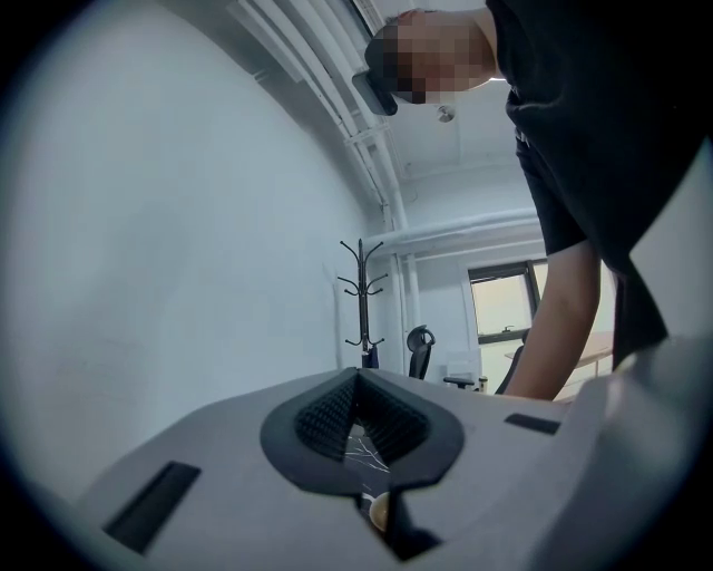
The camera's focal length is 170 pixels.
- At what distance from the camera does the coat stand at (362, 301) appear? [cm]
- 110.1 cm, roughly.
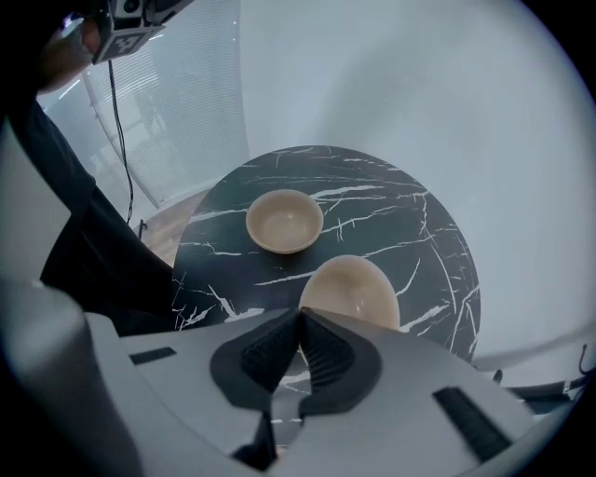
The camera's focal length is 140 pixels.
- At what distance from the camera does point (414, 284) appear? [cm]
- 22.3 cm, roughly.
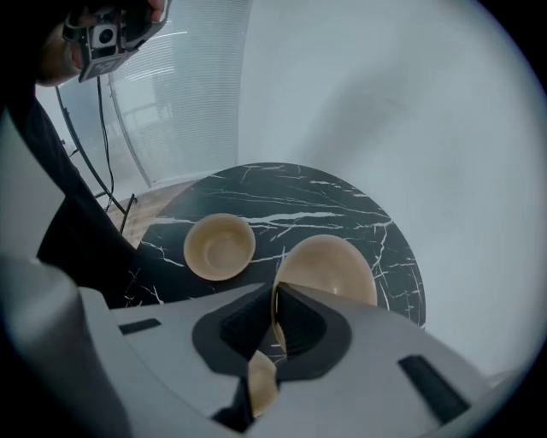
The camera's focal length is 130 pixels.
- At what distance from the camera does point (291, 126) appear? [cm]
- 71.5 cm, roughly.
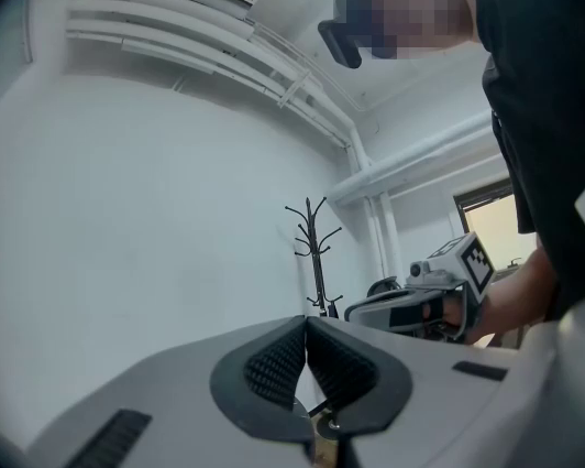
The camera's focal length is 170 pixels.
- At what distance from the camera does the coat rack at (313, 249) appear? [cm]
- 110.5 cm, roughly.
